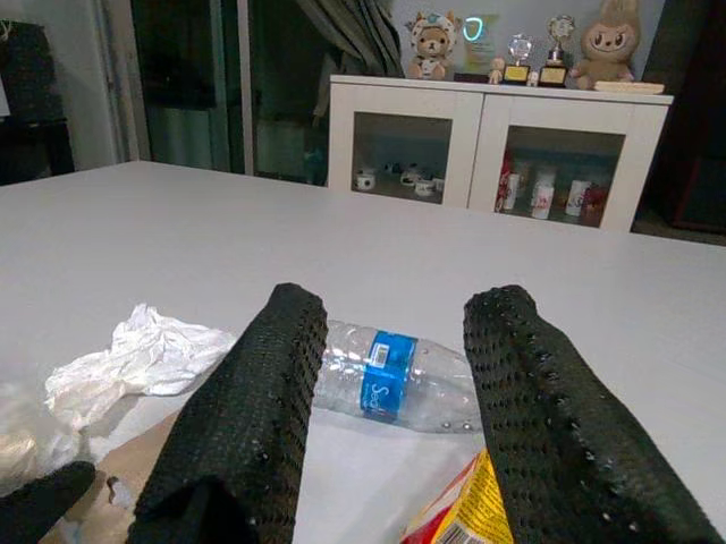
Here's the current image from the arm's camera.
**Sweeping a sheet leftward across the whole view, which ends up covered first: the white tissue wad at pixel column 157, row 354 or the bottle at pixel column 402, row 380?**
the bottle

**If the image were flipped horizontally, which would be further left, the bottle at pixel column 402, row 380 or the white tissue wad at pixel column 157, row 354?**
the bottle

